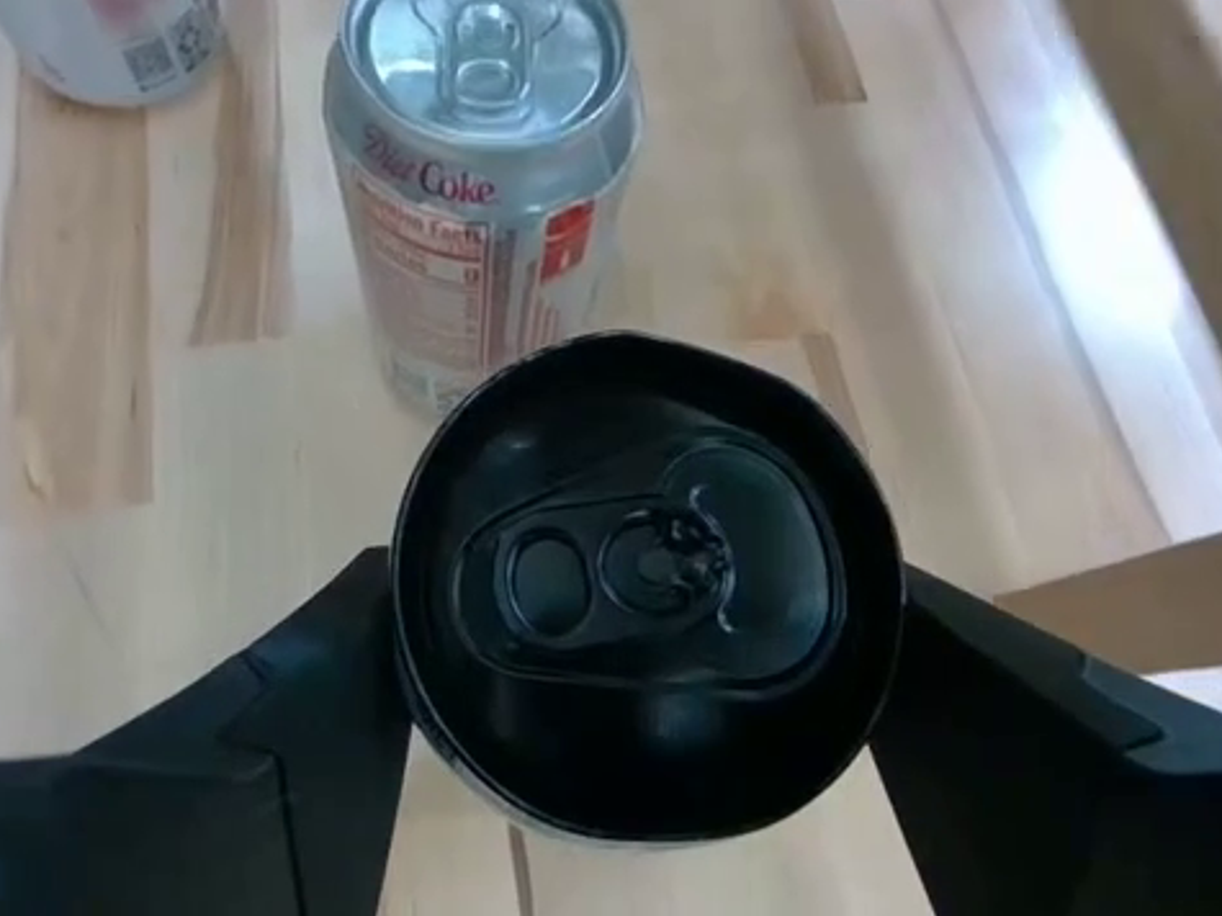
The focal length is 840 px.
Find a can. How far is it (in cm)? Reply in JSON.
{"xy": [482, 83], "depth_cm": 15.4}
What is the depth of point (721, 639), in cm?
8.5
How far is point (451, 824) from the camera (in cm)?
22.0
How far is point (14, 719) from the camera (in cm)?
21.4
